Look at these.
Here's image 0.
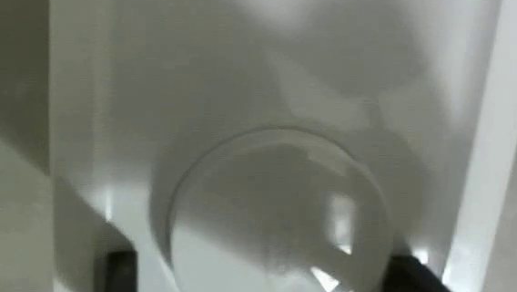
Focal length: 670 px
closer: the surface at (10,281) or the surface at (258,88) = surface at (258,88)
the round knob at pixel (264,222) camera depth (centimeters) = 15.8
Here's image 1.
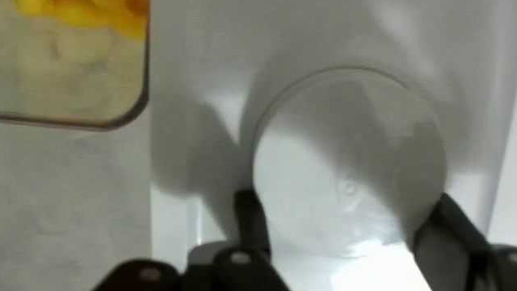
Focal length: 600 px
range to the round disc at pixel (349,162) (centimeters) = 15.8
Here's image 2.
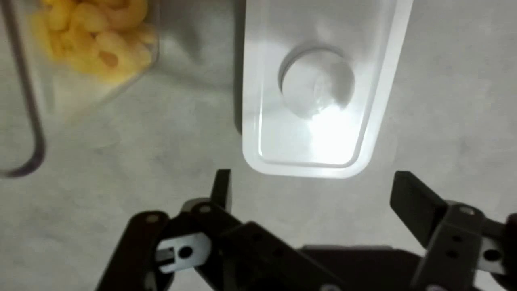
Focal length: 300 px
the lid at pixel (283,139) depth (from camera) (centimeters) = 27.3
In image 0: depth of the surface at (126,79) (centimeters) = 15.2
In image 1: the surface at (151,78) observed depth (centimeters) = 16.1
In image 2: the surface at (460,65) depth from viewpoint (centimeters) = 23.6
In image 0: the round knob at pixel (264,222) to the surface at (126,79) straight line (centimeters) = 4.6
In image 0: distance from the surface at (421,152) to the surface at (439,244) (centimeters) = 2.4
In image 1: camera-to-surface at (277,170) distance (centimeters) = 15.9
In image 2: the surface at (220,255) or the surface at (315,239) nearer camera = surface at (220,255)
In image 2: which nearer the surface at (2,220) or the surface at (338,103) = surface at (338,103)
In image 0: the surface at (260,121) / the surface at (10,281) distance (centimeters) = 22.8
